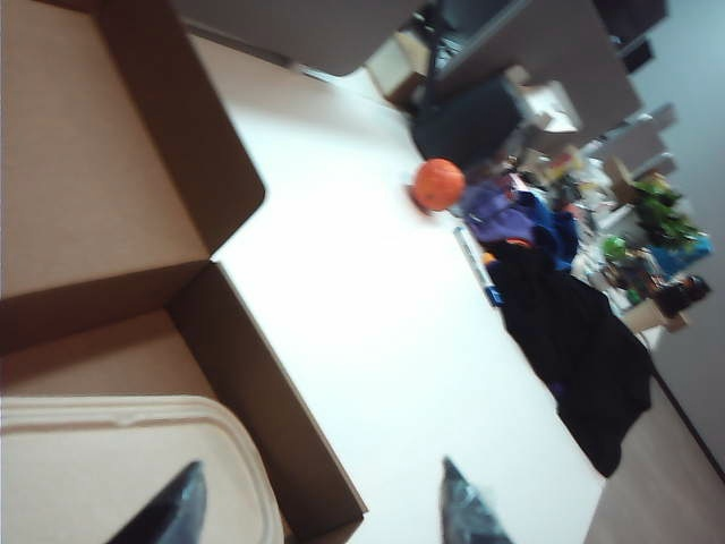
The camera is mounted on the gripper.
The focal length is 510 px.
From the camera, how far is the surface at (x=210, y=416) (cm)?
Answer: 30.4 centimeters.
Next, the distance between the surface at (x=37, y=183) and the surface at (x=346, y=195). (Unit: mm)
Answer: I get 406 millimeters.
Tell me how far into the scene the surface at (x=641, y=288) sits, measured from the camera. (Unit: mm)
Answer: Its depth is about 1730 millimeters.
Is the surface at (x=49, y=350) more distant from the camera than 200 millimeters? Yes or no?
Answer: yes
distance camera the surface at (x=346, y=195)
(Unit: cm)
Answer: I'd say 64.6 centimeters.
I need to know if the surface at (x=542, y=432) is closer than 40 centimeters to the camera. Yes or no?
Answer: no
